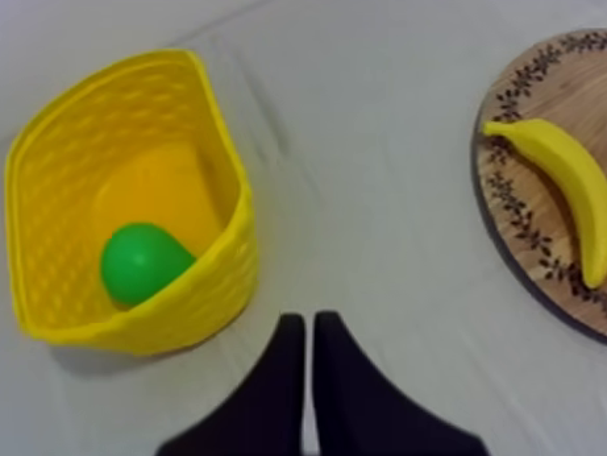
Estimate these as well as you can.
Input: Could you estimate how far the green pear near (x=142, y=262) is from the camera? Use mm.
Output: 370
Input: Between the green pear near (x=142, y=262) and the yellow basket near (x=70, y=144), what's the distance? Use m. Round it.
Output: 0.14
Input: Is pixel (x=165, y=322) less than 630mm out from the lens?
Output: Yes
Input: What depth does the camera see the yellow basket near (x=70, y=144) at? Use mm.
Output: 414
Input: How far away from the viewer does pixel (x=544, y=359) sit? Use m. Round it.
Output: 0.34
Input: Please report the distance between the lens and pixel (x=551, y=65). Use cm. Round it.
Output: 43
